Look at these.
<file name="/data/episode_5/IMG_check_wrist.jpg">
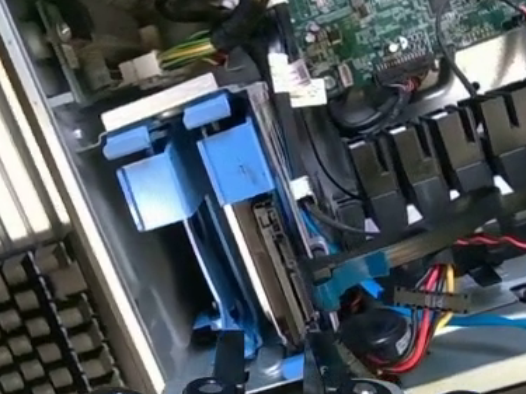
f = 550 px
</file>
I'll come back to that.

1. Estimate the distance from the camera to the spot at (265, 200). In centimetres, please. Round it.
From the viewpoint of this photo, the spot at (265, 200) is 21 centimeters away.
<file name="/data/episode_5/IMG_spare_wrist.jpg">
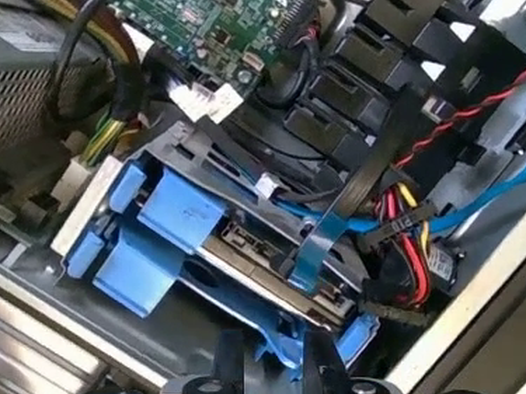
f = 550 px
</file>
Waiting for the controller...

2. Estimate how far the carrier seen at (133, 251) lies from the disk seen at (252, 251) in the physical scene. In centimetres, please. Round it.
Between the disk seen at (252, 251) and the carrier seen at (133, 251), the distance is 5 centimeters.
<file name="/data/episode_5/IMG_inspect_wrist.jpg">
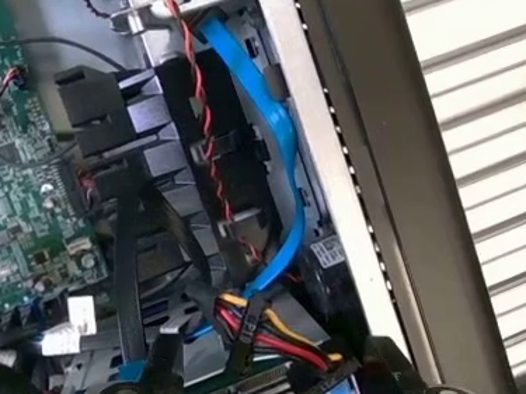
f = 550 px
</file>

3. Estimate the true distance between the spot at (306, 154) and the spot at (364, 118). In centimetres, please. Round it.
Straight-line distance, the spot at (306, 154) to the spot at (364, 118): 2 centimeters.
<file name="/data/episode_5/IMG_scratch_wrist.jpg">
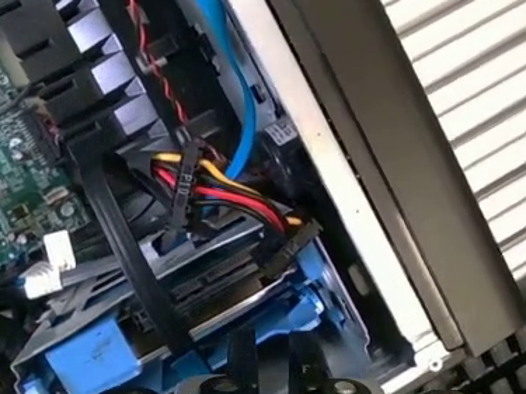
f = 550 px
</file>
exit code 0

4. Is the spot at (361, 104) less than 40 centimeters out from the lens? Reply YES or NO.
YES
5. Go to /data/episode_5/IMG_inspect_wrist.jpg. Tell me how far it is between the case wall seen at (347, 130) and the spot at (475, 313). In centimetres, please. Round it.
The distance from the case wall seen at (347, 130) to the spot at (475, 313) is 8 centimeters.
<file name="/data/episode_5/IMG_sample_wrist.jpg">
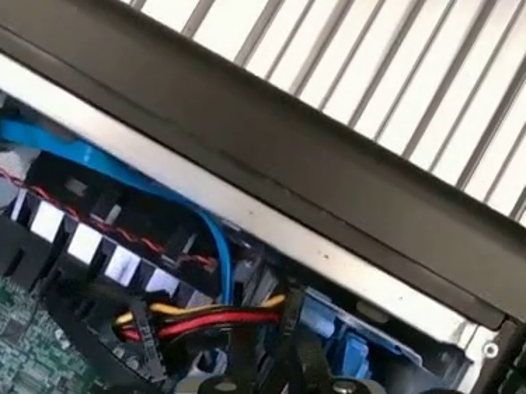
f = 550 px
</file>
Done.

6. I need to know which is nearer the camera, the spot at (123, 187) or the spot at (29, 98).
Of the spot at (123, 187) and the spot at (29, 98), the shallower in depth is the spot at (29, 98).
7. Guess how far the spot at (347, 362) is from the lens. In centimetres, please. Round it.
The spot at (347, 362) has a depth from the camera of 21 centimeters.
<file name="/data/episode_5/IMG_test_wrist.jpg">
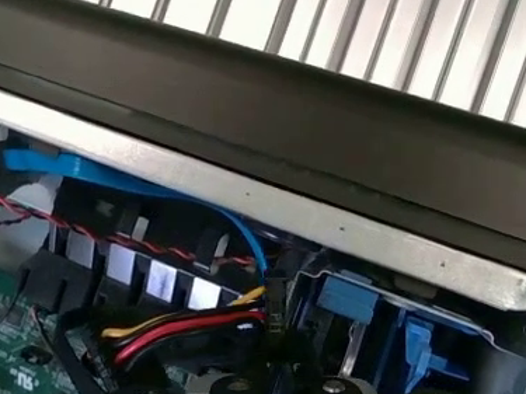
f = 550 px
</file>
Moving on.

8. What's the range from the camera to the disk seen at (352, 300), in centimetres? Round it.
The disk seen at (352, 300) appears at a camera distance of 16 centimeters.
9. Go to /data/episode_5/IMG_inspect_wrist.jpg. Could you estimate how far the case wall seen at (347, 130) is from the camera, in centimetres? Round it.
Looking through the camera, the case wall seen at (347, 130) is about 18 centimeters away.
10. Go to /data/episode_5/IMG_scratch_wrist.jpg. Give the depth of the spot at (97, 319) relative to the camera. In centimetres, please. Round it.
In camera coordinates, the spot at (97, 319) has a depth of 19 centimeters.
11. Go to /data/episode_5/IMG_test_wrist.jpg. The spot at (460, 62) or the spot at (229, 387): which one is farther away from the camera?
Out of the spot at (460, 62) and the spot at (229, 387), the one further from the camera is the spot at (460, 62).
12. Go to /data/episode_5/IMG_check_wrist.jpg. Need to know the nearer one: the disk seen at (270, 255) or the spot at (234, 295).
Out of the disk seen at (270, 255) and the spot at (234, 295), closest to the camera is the disk seen at (270, 255).
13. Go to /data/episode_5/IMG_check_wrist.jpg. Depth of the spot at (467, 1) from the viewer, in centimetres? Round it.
The distance between the lens and the spot at (467, 1) is 32 centimeters.
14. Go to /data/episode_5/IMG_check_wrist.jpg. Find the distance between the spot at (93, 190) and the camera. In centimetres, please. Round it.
The distance from the camera to the spot at (93, 190) is 21 centimeters.
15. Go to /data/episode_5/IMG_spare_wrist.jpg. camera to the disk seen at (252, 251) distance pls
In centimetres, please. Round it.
The photo places the disk seen at (252, 251) at a depth of 21 centimeters.
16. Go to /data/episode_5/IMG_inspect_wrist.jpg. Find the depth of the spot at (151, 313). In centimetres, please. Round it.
The spot at (151, 313) lies at roughly 27 centimeters from the camera.
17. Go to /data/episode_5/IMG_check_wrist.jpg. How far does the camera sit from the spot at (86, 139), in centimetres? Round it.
The z-distance from the camera to the spot at (86, 139) is 21 centimeters.
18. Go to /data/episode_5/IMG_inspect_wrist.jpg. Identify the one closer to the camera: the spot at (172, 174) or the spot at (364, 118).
Comparing the spot at (172, 174) with the spot at (364, 118), the nearer to the camera is the spot at (364, 118).
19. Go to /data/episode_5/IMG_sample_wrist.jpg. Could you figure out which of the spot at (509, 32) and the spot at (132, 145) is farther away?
Of the pair the spot at (509, 32) and the spot at (132, 145), the one farther out is the spot at (509, 32).
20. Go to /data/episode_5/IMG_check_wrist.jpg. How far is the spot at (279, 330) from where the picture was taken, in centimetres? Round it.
The spot at (279, 330) is at a depth of 22 centimeters.
